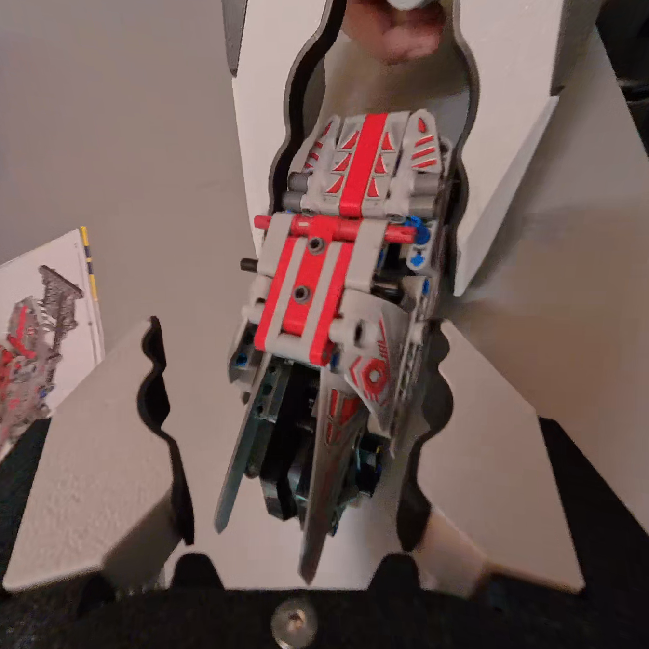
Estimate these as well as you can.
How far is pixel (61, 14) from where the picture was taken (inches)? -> 12.2in
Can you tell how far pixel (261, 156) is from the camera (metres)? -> 0.143m
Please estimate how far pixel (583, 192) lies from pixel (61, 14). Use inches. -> 15.3in
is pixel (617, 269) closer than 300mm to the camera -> yes
